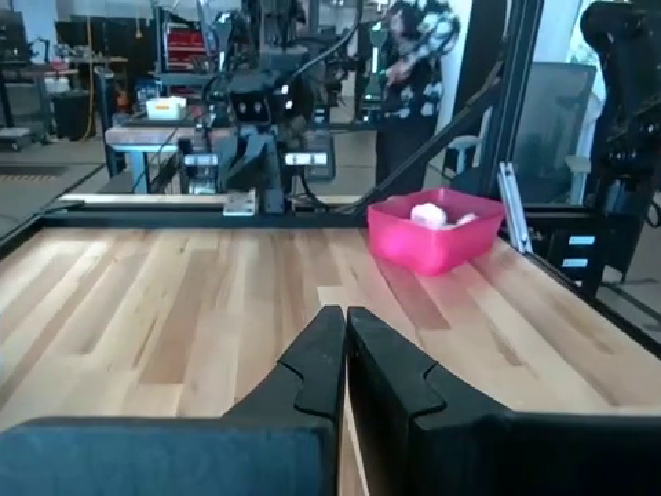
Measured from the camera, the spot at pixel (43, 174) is 157.6 inches away.
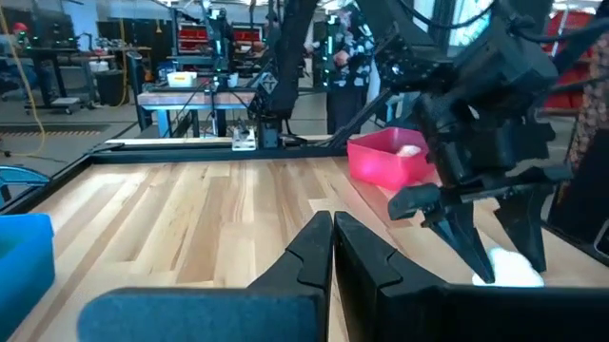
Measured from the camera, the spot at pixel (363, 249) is 2.9 inches away.
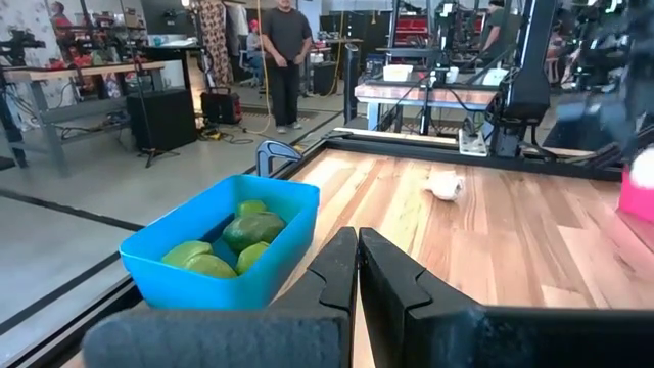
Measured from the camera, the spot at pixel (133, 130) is 134.0 inches away.
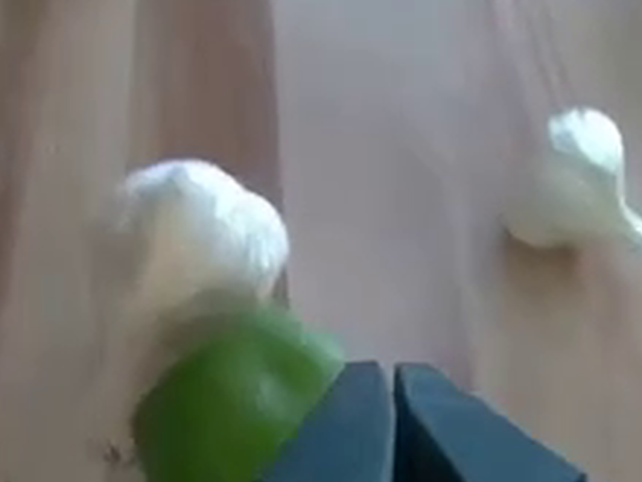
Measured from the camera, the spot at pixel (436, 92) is 11.0 inches away.
